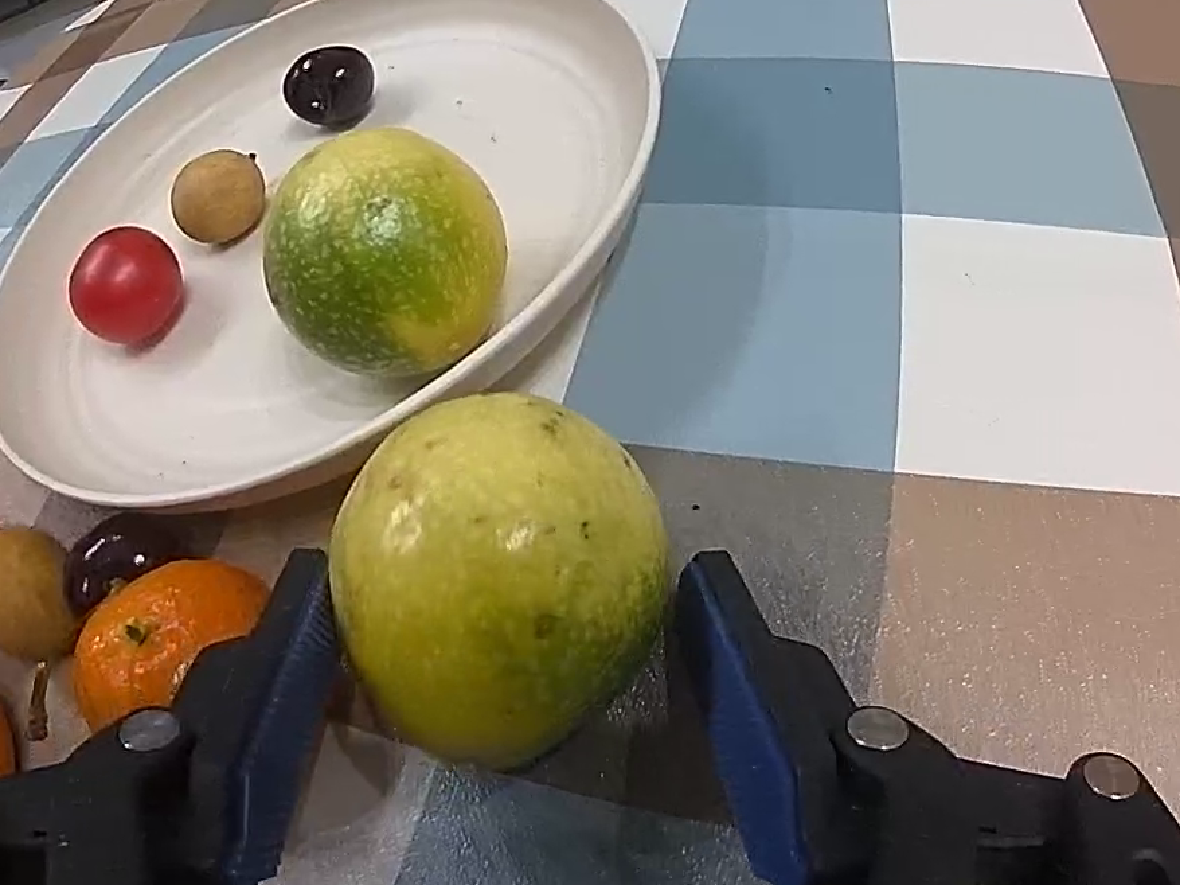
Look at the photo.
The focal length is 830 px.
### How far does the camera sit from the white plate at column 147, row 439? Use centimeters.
21.3 cm

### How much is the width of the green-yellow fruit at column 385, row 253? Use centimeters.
5.2 cm

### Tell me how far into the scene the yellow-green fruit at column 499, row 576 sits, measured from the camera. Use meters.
0.102 m

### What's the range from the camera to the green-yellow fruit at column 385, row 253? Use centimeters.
16.1 cm

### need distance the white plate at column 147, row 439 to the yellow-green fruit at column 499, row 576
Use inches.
5.8 in

